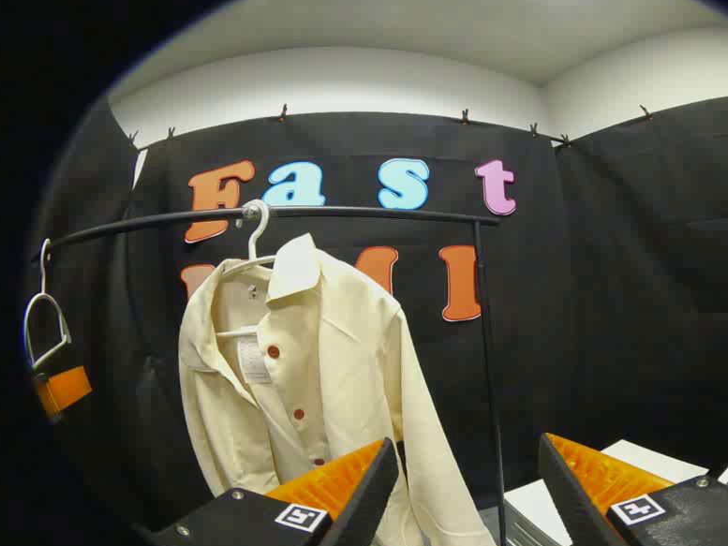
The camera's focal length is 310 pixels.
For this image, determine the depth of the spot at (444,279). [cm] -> 106.2 cm
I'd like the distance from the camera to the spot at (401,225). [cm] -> 107.2 cm
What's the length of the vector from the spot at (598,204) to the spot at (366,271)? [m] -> 1.096 m
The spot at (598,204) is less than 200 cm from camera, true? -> yes
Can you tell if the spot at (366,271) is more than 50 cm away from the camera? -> yes
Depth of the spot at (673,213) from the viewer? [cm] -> 64.6 cm
